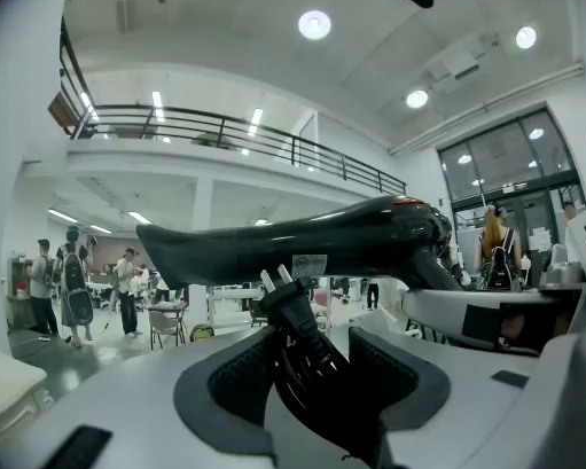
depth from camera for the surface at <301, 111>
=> 395.1 cm
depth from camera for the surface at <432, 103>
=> 307.0 cm
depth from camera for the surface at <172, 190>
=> 265.5 cm
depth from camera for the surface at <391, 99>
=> 343.1 cm
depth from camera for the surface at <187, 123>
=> 251.0 cm
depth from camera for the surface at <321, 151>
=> 347.6 cm
